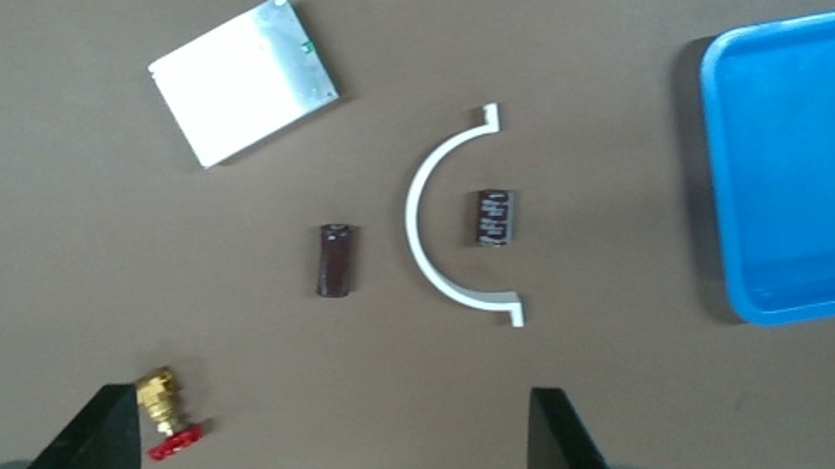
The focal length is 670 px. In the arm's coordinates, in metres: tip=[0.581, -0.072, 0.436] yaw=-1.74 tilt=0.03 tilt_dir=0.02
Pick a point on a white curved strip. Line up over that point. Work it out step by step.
White curved strip: at (490, 302)
Going straight down, the gripper lands at: (367, 214)
Offset right in the picture ≈ 0.108 m
Offset up in the picture ≈ -0.078 m
Picture right, in the arm's axes = (cos(yaw), sin(yaw)) = (cos(-1.74), sin(-1.74)) = (-0.168, -0.986)
Picture up, in the arm's axes = (-sin(yaw), cos(yaw)) = (0.986, -0.168)
Move = offset right · picture right + offset up · picture up = 0.108 · (-0.168, -0.986) + (-0.078) · (0.986, -0.168) = (-0.095, -0.093) m
New position = tip + move = (0.581, -0.072) + (-0.095, -0.093) = (0.486, -0.165) m
Length of the move = √((-0.095)² + (-0.093)²) = 0.133 m
Lined up to begin with (within 0.02 m)? 0.133 ≥ 0.02, so no
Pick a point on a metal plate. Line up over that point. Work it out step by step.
Metal plate: at (245, 79)
Going straight down, the gripper lands at: (367, 214)
Offset right in the picture ≈ -0.101 m
Offset up in the picture ≈ 0.121 m
Picture right, in the arm's axes = (cos(yaw), sin(yaw)) = (cos(-1.74), sin(-1.74)) = (-0.168, -0.986)
Picture up, in the arm's axes = (-sin(yaw), cos(yaw)) = (0.986, -0.168)
Move = offset right · picture right + offset up · picture up = -0.101 · (-0.168, -0.986) + 0.121 · (0.986, -0.168) = (0.136, 0.079) m
New position = tip + move = (0.581, -0.072) + (0.136, 0.079) = (0.717, 0.007) m
Length of the move = √(0.136² + 0.079²) = 0.157 m
Lined up to begin with (within 0.02 m)? 0.157 ≥ 0.02, so no
